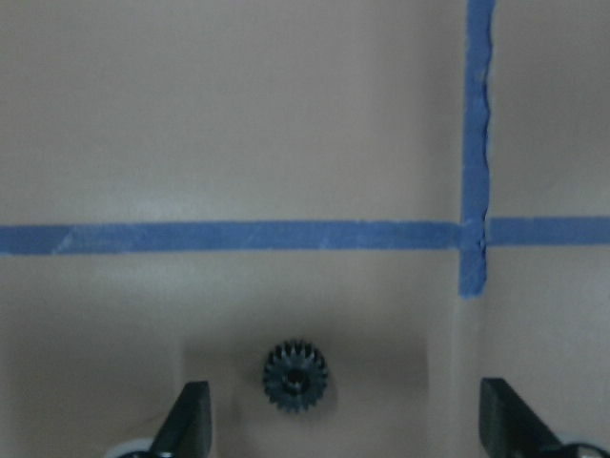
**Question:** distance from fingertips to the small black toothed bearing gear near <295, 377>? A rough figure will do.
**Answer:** 2cm

